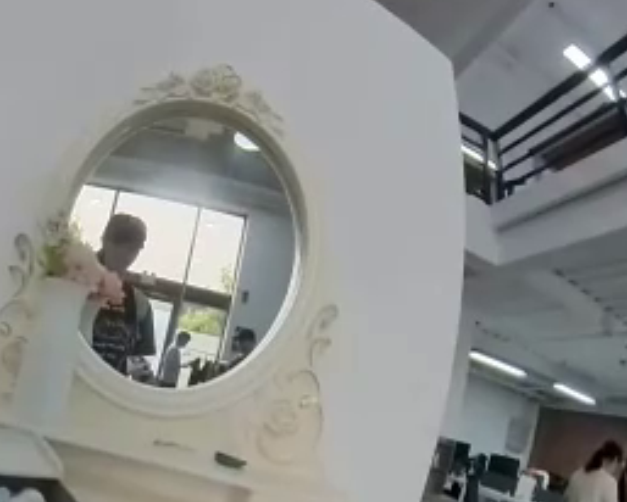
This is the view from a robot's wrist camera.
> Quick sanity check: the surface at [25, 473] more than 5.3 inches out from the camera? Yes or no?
yes
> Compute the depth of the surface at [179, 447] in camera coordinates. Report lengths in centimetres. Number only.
54.3
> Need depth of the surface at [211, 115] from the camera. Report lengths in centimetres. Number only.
77.8
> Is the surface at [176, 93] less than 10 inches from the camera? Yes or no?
no
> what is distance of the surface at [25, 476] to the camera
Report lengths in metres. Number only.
0.244
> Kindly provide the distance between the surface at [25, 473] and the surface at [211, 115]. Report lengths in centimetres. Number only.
74.0
